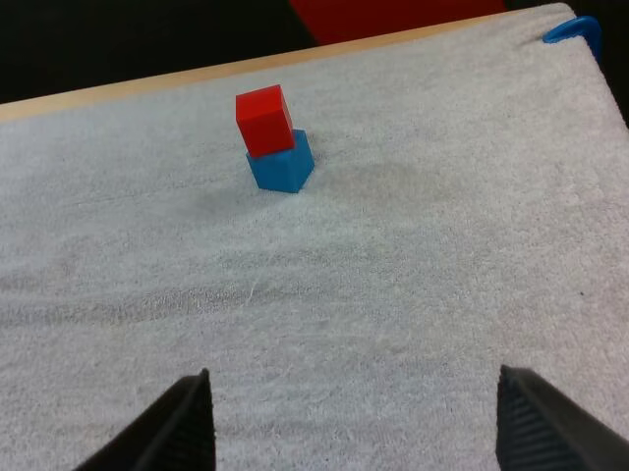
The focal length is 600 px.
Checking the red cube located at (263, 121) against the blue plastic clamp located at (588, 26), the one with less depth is the red cube.
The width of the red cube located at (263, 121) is 4.1 centimeters.
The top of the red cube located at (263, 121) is 8.0 centimeters above the table.
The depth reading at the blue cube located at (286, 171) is 50.5 centimeters.
